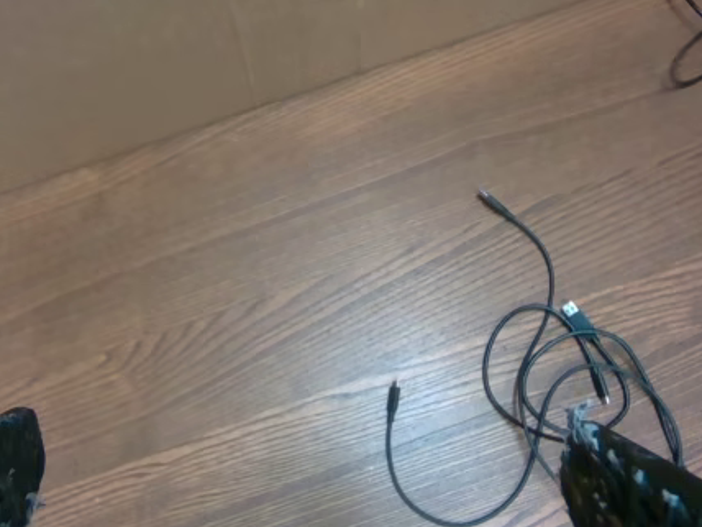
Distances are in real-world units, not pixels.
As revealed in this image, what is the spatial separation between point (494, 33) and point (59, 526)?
778 mm

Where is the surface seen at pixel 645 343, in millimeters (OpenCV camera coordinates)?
(297, 81, 562)

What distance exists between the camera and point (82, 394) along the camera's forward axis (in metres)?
0.554

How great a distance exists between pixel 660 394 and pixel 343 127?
453 mm

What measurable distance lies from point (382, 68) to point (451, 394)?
43.0 centimetres

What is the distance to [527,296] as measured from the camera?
0.585m

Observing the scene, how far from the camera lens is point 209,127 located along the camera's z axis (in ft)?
2.247

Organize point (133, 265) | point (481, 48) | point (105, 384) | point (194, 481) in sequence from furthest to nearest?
point (481, 48) > point (133, 265) > point (105, 384) > point (194, 481)

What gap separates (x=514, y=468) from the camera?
0.519 m

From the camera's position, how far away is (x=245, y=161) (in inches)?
26.09

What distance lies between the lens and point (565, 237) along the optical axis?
2.001 ft

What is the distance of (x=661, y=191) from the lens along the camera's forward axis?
2.064 ft

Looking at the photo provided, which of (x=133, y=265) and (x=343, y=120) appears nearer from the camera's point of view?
(x=133, y=265)

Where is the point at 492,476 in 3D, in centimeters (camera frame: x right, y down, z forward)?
(13.3, 20.1, 51.7)

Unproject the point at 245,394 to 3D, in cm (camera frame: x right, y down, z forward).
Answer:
(-11.1, 13.6, 55.1)

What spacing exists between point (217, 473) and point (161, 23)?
46.3cm

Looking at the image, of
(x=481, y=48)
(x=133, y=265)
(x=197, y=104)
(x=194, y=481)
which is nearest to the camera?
(x=194, y=481)

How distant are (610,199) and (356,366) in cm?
34.8

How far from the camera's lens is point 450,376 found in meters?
0.554

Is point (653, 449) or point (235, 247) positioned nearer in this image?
point (653, 449)

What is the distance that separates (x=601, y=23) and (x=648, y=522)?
797 millimetres

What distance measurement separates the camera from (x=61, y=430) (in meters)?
0.540
